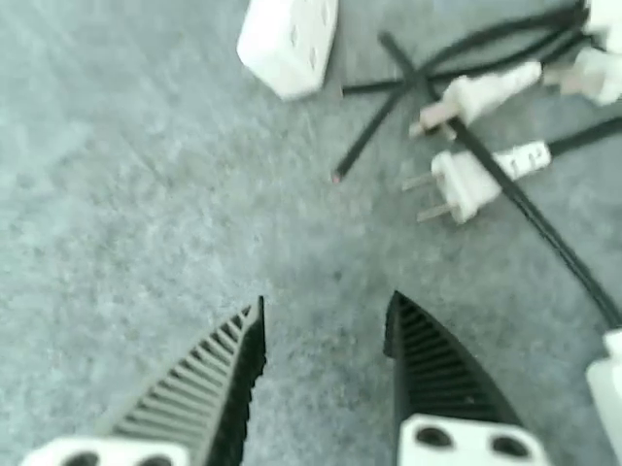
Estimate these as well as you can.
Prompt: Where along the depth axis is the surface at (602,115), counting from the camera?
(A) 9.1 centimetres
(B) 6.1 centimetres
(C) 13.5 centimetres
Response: C

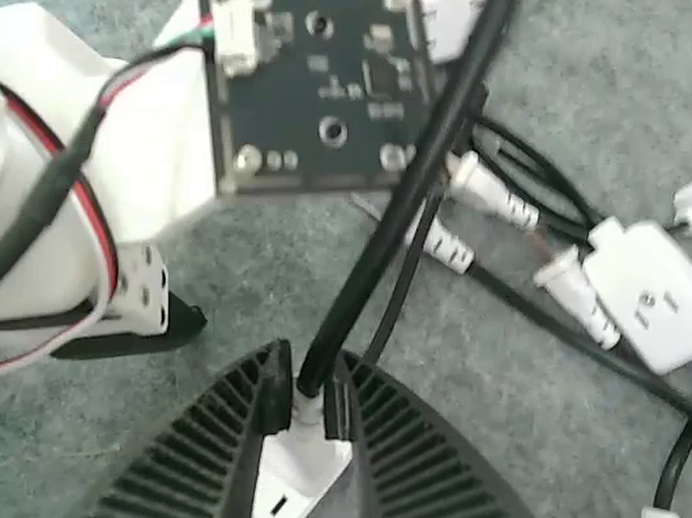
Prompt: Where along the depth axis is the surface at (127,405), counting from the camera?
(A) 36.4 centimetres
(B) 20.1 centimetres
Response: B

